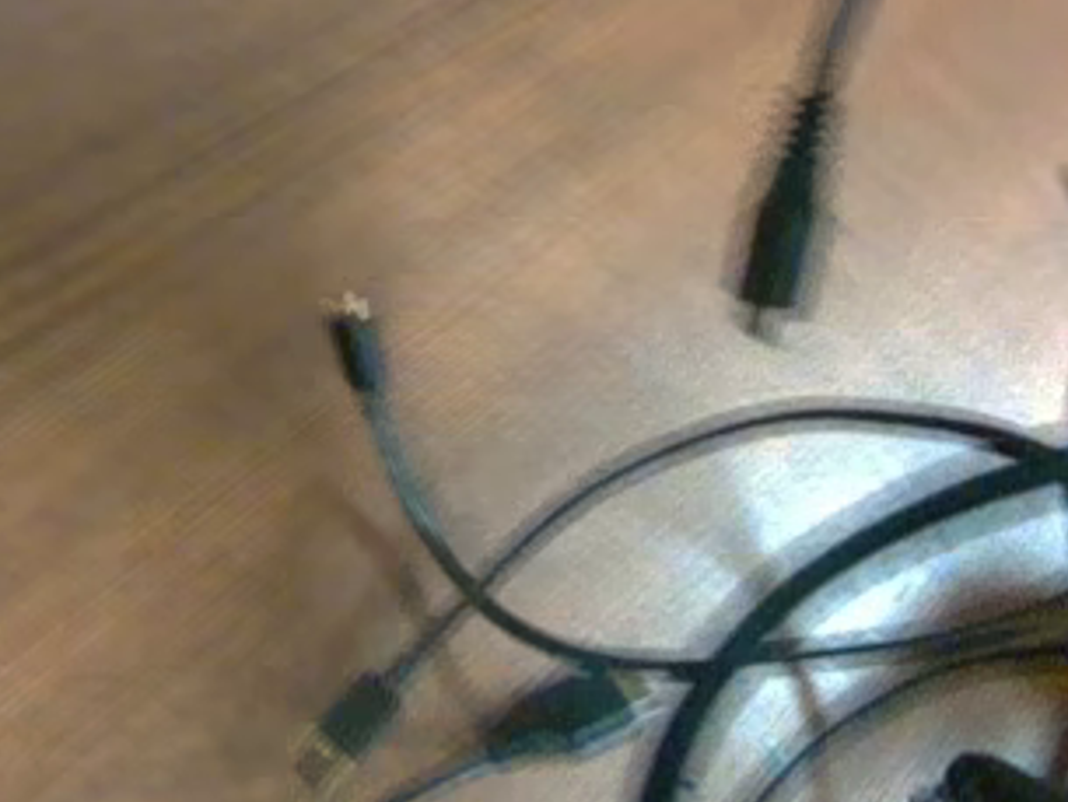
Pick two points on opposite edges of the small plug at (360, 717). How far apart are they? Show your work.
Real span: about 3.6 cm
Edge pixels: (301, 777), (395, 683)
Span in pixels = sqrt((395 - 301)^2 + (777 - 683)^2) = 133 px
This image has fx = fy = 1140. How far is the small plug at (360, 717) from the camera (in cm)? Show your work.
Distance = focal length * real span / span in pixels = 1140 * 3.6 / 133 = 30.9 cm
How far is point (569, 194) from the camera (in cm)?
39.5
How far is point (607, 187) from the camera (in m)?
0.400
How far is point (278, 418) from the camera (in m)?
0.341
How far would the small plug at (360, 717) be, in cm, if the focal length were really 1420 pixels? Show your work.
Distance = focal length * real span / span in pixels = 1420 * 3.6 / 133 = 38.4 cm
